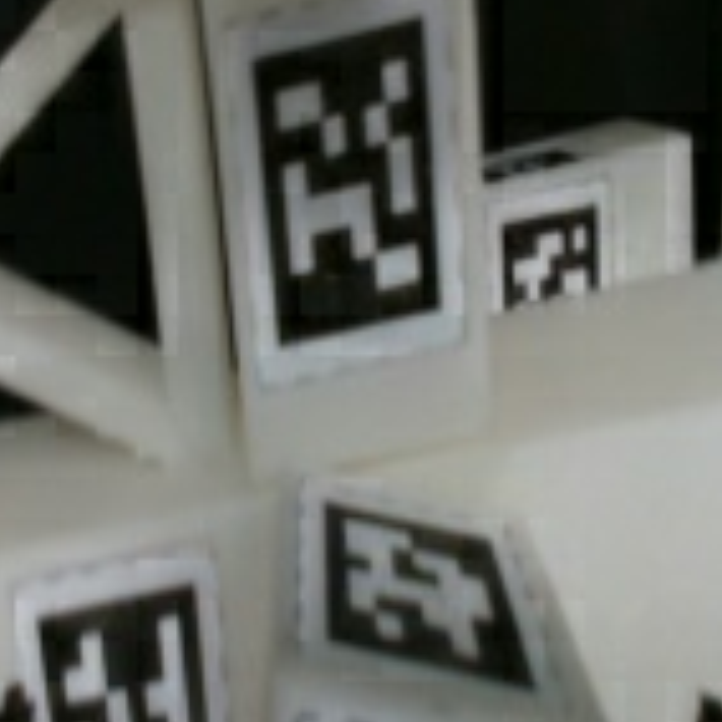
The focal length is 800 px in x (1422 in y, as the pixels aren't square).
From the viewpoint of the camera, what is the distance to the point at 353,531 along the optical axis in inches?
3.39

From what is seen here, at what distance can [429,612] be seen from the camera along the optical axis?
0.078 metres

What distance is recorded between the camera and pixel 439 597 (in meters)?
0.081

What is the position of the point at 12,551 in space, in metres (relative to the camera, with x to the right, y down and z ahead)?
(-0.042, 0.013, 0.094)

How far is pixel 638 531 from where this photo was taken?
10.1cm

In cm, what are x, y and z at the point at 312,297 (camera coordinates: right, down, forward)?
(-0.6, -0.4, 9.1)

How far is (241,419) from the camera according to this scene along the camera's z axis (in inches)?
4.07

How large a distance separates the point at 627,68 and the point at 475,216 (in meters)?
0.119

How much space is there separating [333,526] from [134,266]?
0.117 m

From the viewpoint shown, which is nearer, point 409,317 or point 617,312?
point 409,317

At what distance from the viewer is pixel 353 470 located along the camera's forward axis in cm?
9.5

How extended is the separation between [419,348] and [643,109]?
0.124 m

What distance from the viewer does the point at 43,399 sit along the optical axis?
0.324 ft

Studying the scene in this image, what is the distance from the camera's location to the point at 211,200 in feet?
0.320

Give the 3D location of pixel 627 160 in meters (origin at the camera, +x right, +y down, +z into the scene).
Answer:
(0.057, -0.024, 0.178)

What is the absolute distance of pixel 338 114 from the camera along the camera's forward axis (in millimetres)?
88

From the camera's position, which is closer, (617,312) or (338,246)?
(338,246)

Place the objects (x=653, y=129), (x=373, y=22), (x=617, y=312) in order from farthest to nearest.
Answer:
(x=653, y=129) → (x=617, y=312) → (x=373, y=22)

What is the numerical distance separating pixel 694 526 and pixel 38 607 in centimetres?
8.0

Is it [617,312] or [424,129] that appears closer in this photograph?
[424,129]

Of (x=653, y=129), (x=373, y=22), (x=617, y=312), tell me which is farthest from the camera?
(x=653, y=129)

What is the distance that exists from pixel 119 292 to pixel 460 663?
0.446 ft
